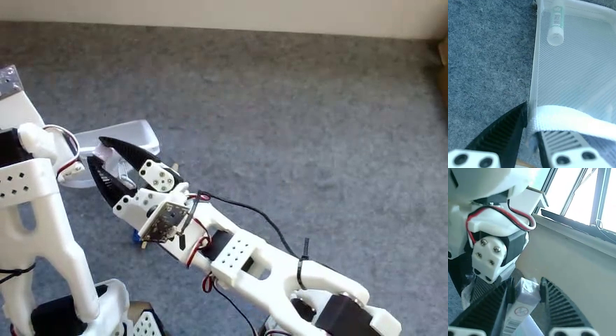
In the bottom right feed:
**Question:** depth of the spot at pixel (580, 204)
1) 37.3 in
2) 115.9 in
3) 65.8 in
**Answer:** 1) 37.3 in

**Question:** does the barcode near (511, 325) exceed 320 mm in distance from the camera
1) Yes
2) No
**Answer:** 2) No

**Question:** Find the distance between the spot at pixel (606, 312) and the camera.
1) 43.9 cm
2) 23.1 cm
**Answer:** 1) 43.9 cm

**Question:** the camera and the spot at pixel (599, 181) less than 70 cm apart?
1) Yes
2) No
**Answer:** 2) No

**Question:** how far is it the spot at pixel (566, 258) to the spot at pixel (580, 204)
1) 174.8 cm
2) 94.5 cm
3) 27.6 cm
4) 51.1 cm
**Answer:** 4) 51.1 cm

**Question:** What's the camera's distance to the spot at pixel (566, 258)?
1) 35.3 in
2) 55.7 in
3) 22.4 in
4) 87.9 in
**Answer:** 3) 22.4 in

